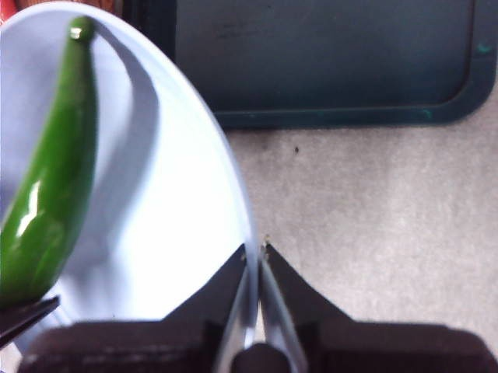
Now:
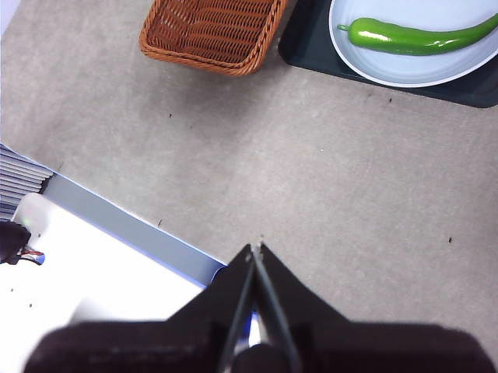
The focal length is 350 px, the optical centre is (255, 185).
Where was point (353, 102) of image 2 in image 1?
[245, 166]
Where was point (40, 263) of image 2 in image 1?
out of view
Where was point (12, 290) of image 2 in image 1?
out of view
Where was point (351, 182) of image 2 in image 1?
hidden
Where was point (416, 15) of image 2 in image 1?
out of view
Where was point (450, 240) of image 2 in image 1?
out of view
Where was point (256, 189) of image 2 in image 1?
hidden
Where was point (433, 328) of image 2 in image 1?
on the gripper
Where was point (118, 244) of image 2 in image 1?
out of view
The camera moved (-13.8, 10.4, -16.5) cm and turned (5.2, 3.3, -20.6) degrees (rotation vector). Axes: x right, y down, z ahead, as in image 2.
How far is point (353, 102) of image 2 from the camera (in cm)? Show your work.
Match in image 1: (245, 166)
Lens distortion: small
Corrected for the turn = (245, 166) rotated by (-5.2, -3.3, 20.6) degrees = (227, 191)
Shift in x = 227 - 353 = -126 px
Pixels from centre = 227 - 255 = -28 px
Depth = (focal length · move right - pixels from centre · move ahead) / shift = (350 · (-13.8) - (-28) · (-16.5)) / (-126) = (-4830 - 462) / (-126) = -5292 / (-126) = 42.0 cm
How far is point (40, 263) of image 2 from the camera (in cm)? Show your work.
Match in image 1: out of view, so can't triangulate
Depth by eye ≈ 54.2 cm
